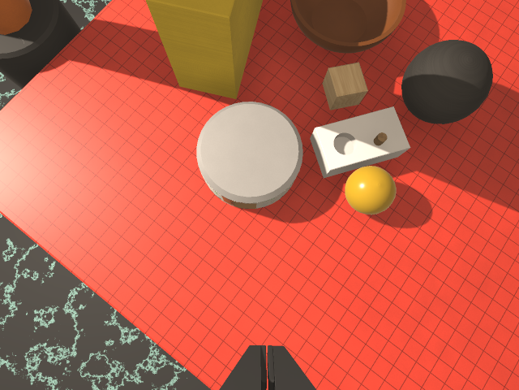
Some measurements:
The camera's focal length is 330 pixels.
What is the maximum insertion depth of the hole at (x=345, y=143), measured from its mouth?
0.009 meters
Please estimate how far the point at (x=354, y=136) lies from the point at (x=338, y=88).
0.044 meters
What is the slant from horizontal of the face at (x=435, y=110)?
78 deg
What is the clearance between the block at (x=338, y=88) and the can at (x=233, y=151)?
0.046 meters
